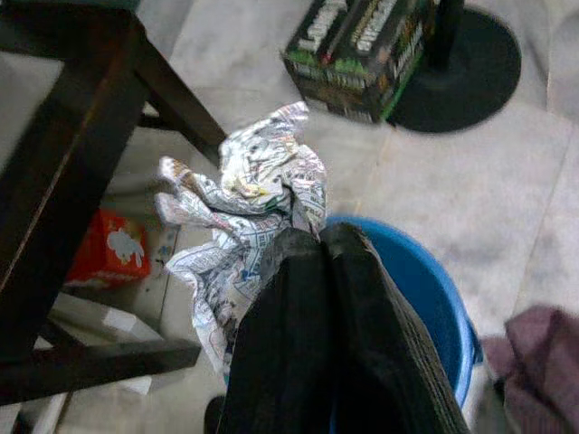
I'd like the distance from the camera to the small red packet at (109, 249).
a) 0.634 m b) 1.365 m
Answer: a
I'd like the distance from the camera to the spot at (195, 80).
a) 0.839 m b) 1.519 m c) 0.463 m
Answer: a
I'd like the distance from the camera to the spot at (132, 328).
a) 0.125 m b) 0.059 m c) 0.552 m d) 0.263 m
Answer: c
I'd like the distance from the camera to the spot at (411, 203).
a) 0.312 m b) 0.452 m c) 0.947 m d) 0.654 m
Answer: d
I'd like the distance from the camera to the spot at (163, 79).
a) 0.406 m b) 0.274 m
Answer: a
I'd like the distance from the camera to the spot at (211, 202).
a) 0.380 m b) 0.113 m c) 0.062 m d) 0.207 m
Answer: b
